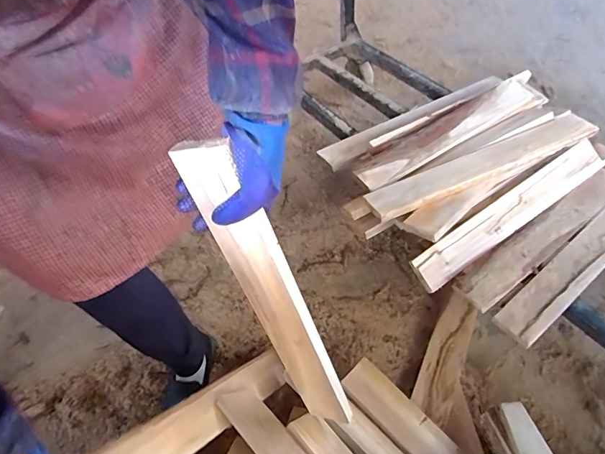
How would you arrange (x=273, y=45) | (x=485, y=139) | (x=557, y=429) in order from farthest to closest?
(x=485, y=139)
(x=557, y=429)
(x=273, y=45)

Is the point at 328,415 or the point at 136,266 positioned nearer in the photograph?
the point at 136,266

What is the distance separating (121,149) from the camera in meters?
0.536

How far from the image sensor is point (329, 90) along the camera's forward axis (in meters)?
1.617

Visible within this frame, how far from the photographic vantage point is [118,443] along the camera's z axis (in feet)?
1.852

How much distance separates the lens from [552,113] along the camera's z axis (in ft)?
3.272

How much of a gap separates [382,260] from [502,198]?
0.322 meters

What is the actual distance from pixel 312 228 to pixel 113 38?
751 millimetres

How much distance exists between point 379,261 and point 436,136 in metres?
0.333

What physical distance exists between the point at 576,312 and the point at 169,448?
2.448 feet

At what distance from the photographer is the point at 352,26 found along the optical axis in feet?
4.883

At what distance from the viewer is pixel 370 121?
145.7cm

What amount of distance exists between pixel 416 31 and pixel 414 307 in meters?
1.487

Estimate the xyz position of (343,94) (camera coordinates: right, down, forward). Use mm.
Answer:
(150, -487, 1588)

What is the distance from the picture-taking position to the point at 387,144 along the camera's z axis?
3.301 feet

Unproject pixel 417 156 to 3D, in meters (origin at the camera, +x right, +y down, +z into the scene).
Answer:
(0.254, -0.155, 0.941)

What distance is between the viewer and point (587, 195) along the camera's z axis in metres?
0.909

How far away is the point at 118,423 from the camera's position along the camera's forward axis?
0.857 metres

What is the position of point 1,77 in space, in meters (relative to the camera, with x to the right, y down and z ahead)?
(-0.317, -0.157, 0.463)

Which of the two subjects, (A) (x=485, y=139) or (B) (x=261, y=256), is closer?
(B) (x=261, y=256)

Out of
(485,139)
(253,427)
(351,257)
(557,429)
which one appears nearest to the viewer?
(253,427)

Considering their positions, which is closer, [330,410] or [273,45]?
[273,45]

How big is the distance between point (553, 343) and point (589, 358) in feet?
0.238
